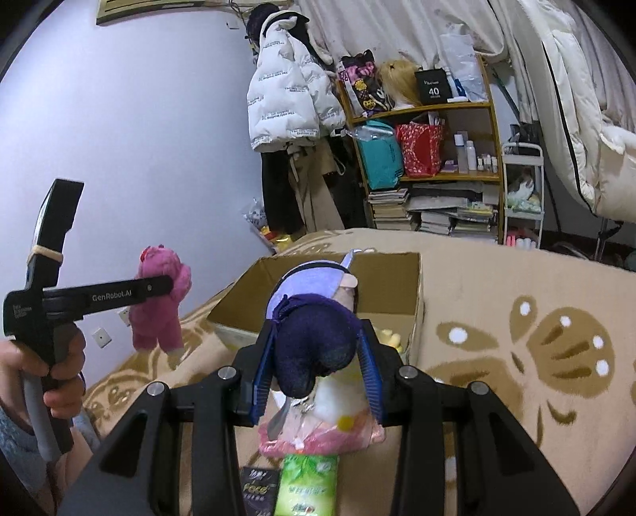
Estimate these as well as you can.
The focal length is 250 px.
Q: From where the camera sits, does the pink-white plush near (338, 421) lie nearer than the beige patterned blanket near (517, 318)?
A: yes
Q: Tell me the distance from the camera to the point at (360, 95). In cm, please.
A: 90.9 cm
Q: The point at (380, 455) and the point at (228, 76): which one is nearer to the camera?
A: the point at (380, 455)
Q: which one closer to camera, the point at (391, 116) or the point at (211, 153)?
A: the point at (391, 116)
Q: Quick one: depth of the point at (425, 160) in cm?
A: 94.2 cm
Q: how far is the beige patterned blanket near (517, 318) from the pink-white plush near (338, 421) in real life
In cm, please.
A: 27.9 cm
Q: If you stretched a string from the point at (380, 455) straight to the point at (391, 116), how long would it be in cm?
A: 117.9 cm
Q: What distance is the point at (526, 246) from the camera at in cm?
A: 80.7 cm
